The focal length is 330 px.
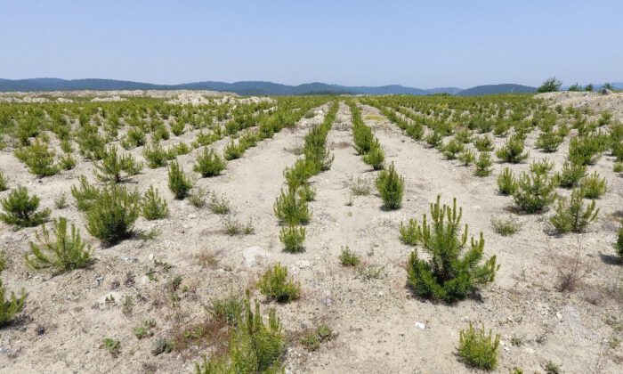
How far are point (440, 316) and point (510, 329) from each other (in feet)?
2.67

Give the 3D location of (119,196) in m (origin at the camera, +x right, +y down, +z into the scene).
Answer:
(-3.65, 0.18, 6.31)

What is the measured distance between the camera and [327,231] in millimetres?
6852

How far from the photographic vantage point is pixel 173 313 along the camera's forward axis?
4.46 meters

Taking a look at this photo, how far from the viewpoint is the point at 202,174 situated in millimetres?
10445

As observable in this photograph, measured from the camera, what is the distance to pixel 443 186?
9773mm

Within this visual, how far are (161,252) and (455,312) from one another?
489 cm

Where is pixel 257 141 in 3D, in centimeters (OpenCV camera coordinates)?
(-256, -218, 1575)

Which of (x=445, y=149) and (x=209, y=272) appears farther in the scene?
(x=445, y=149)

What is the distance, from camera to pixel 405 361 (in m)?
3.71

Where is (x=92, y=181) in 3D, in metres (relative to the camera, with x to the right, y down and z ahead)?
(-6.76, -0.18, 10.21)

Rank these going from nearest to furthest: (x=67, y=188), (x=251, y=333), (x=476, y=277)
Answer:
(x=251, y=333) → (x=476, y=277) → (x=67, y=188)

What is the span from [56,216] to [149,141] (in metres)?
9.89

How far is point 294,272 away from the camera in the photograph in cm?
546

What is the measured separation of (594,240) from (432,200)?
10.8 ft

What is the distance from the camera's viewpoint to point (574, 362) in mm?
3623

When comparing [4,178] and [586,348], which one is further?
[4,178]

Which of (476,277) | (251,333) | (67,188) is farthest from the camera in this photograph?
(67,188)

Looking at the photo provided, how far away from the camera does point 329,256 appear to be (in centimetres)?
595

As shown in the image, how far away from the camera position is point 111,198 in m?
6.22

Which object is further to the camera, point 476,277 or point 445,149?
point 445,149

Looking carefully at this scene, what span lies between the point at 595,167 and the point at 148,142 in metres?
17.7

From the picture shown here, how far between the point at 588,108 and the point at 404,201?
24.0 metres
